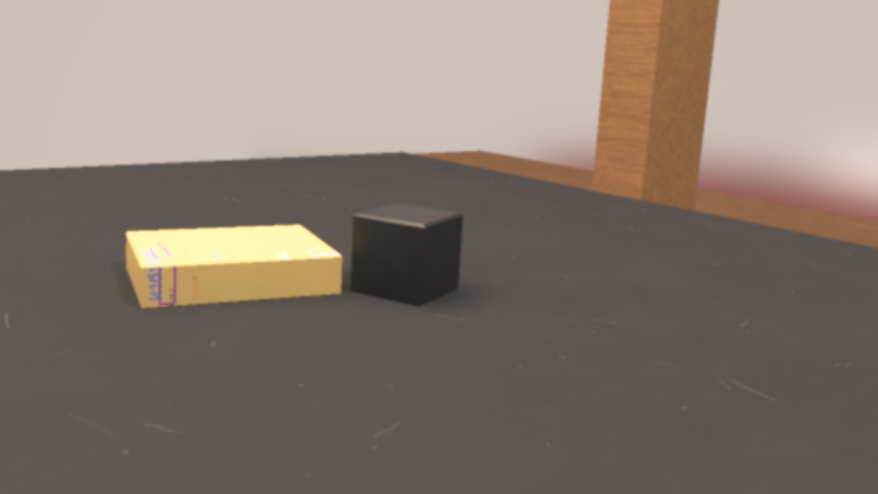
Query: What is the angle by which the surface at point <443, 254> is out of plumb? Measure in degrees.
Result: 0 degrees
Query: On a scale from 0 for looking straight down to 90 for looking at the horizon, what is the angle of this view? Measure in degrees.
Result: 77 degrees
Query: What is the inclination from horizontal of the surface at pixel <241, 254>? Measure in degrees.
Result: 1 degree
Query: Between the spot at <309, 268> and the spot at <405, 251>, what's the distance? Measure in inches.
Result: 2.2 inches
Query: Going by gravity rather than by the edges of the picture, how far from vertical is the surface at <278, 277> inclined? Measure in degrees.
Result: 0 degrees
